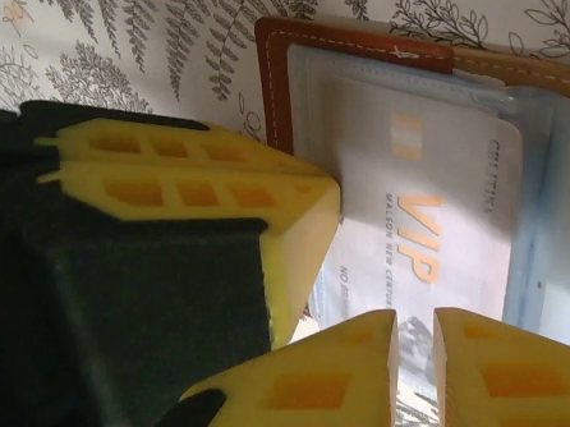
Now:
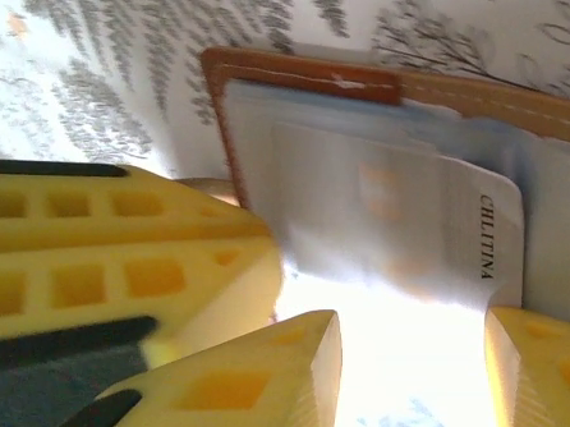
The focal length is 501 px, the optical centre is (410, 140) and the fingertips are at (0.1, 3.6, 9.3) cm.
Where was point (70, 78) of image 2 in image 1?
[71, 62]
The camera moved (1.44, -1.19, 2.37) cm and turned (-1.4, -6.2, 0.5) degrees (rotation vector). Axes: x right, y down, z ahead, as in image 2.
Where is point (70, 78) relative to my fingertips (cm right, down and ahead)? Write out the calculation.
Same point in image 1: (71, 62)
Lens distortion: small
Corrected for the turn = (71, 62) rotated by (1.4, 6.2, -0.5) degrees = (143, 57)
Parallax in x = 143 - 70 = 73 px
Pixels from centre = 143 - 410 = -267 px
Depth = (focal length × move right - pixels from centre × move ahead) / parallax = (501 × 1.44 - (-267) × 2.37) / 73 = (721.44 - (-632.79)) / 73 = 1354.23 / 73 = 18.6 cm
Right of the camera = (x - centre x) × depth / focal length = (70 - 410) × 18.6 / 501 = -12.6 cm
Down from the camera = (y - centre y) × depth / focal length = (78 - 140) × 18.6 / 501 = -2.3 cm
From the fingertips = (right, down, depth) - fingertips = (-12.6, -2.3, 18.6) - (0.1, 3.6, 9.3) = (-12.7, -5.9, 9.3) cm
Between the fingers? no
